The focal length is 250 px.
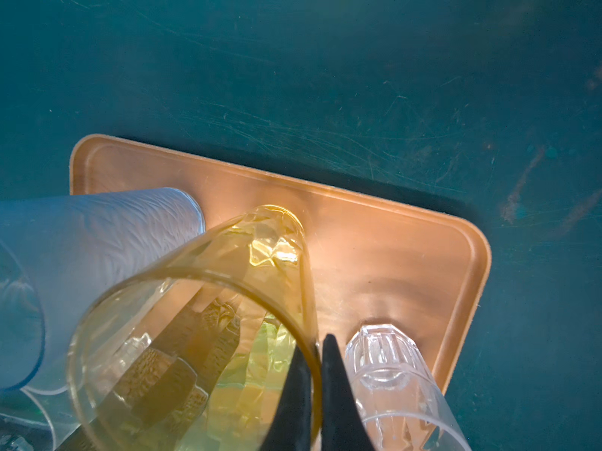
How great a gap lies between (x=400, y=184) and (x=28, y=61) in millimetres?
363

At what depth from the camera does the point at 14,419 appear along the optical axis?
1.209 feet

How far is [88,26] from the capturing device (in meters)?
0.22

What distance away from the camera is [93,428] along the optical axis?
0.10 m

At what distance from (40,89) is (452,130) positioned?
378 mm

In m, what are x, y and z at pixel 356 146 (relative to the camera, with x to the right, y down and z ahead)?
(0.046, -0.062, 0.205)

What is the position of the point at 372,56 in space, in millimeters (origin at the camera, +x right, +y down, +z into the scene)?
(55, -123, 187)

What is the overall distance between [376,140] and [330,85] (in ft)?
0.18

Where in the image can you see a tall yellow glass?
(198, 312)

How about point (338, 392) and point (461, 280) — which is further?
point (461, 280)

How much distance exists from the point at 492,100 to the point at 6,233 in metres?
0.29

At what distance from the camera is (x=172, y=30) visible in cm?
20.8

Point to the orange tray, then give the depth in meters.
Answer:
[394,250], 0.219 meters

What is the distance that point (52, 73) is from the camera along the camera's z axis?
9.32 inches

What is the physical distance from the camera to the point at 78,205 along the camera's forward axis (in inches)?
5.51

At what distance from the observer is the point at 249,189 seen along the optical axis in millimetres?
227

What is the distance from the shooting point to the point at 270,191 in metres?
0.23

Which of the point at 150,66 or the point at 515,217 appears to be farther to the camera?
the point at 150,66

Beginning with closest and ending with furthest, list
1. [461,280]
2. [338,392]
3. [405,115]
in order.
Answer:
1. [338,392]
2. [405,115]
3. [461,280]
